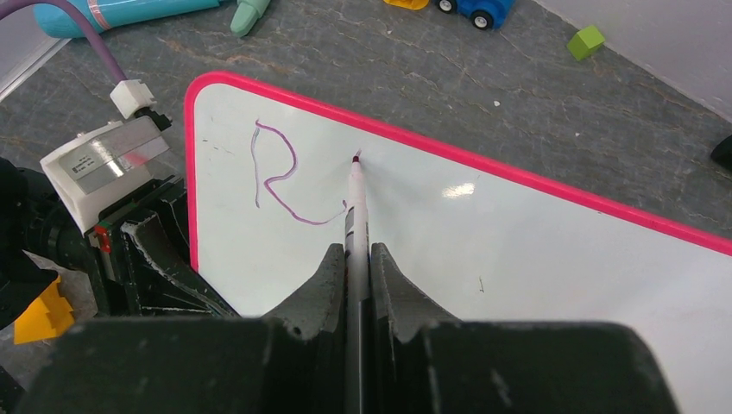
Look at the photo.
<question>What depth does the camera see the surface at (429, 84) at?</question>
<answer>approximately 443 millimetres</answer>
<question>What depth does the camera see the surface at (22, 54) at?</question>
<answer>approximately 450 millimetres</answer>
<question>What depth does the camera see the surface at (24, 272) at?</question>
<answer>approximately 271 millimetres</answer>
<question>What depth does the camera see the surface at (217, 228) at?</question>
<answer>approximately 240 millimetres</answer>
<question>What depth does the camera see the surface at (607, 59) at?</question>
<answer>approximately 448 millimetres</answer>
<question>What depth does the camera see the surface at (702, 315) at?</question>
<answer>approximately 181 millimetres</answer>
